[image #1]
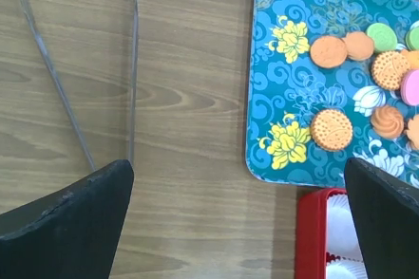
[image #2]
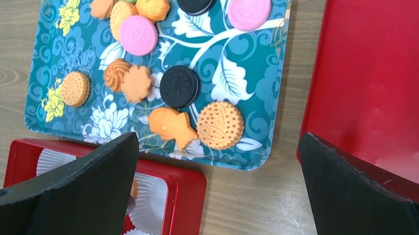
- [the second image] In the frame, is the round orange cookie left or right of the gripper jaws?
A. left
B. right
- A. left
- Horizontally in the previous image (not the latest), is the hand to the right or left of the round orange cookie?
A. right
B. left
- B. left
